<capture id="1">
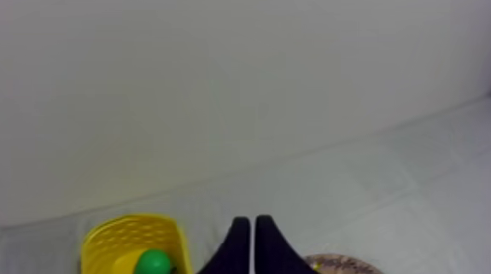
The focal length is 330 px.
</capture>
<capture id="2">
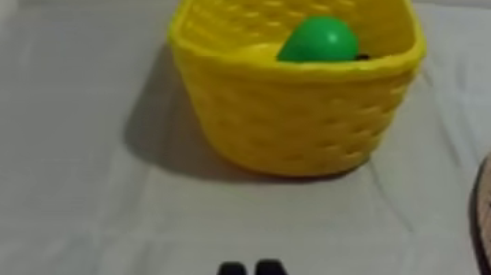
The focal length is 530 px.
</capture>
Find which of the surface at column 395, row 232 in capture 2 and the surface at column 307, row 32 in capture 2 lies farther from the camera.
The surface at column 307, row 32 in capture 2.
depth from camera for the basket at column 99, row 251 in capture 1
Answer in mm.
Around 545 mm.
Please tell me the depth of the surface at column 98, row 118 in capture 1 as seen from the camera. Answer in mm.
Around 586 mm.
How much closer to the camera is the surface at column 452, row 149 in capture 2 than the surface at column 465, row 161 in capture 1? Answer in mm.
357 mm.
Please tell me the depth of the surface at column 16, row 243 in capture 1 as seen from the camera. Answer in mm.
Around 634 mm.
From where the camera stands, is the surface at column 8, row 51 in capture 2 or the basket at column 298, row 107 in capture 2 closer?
The basket at column 298, row 107 in capture 2.
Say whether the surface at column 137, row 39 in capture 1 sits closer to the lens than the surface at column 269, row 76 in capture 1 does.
Yes.
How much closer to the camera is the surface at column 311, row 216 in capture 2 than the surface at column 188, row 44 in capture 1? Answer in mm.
173 mm.
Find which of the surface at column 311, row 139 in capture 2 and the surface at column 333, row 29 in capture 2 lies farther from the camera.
The surface at column 333, row 29 in capture 2.
